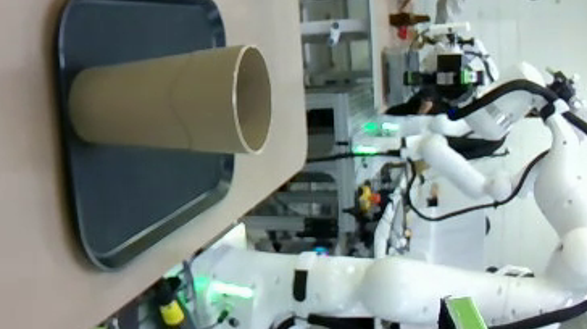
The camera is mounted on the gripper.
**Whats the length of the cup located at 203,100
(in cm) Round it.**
17 cm.

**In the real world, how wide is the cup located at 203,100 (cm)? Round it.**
7 cm.

